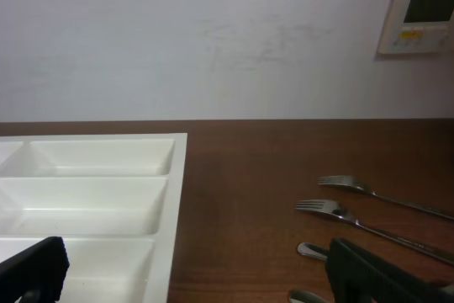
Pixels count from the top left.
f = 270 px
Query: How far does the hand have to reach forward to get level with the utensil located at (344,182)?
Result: Roughly 26.5 cm.
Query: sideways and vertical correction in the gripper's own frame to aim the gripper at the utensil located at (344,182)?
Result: Move 21.5 cm to the right and 13.2 cm down.
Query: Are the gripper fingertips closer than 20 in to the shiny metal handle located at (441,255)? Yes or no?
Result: yes
